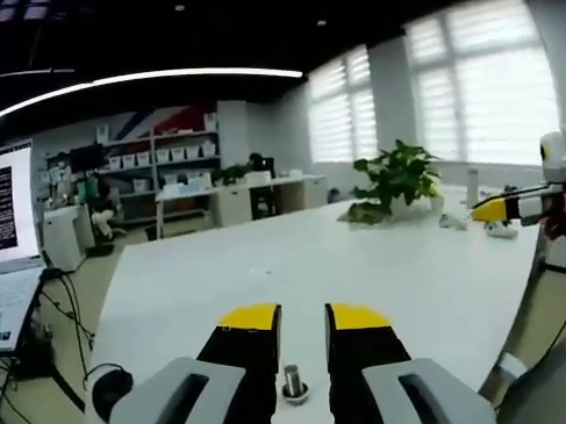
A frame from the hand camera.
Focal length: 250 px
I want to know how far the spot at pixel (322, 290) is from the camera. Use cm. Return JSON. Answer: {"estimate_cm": 56.5}
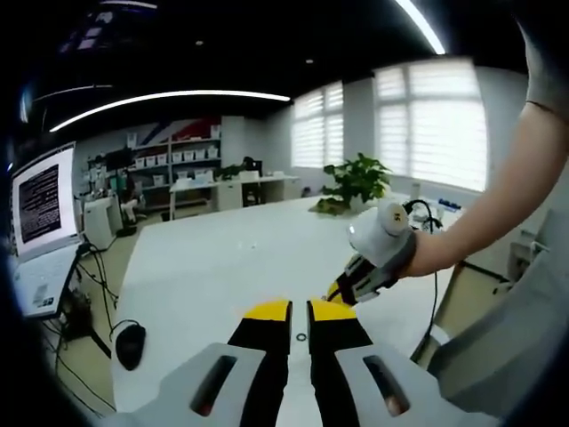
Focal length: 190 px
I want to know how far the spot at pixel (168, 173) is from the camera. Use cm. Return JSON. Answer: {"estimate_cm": 433.2}
